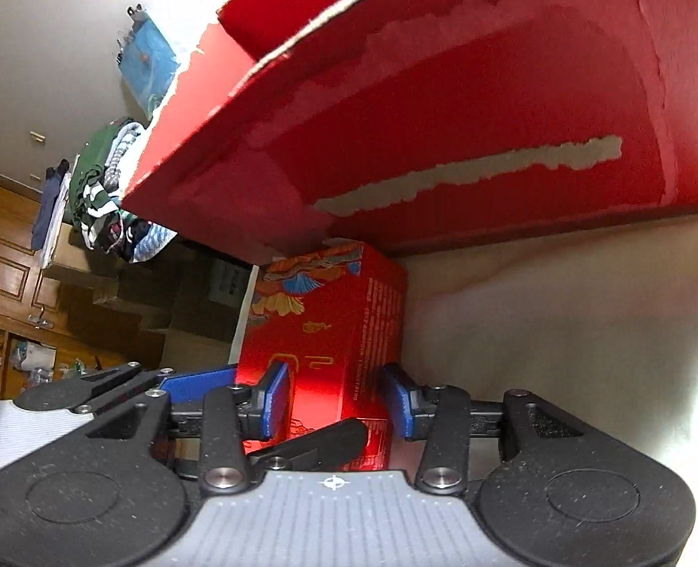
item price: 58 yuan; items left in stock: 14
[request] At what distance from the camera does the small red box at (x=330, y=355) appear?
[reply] 15.5 centimeters
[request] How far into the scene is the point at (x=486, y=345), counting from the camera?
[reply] 15.2 centimeters
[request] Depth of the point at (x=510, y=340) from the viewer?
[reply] 14.5 centimeters
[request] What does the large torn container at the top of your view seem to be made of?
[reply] Cardboard
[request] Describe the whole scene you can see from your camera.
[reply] A gripper with dark jaws is positioned around a small decorated box on a pale surface, beneath a larger container with torn edges. In the background there is a pile of clothes or fabric, some boxes and wooden doors.
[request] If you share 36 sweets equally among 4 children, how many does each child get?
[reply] Each child gets 9 sweets.
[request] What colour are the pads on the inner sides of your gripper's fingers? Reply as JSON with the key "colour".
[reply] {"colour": "blue"}
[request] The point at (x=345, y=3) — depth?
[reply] 6.2 centimeters
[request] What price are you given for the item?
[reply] 58 yuan
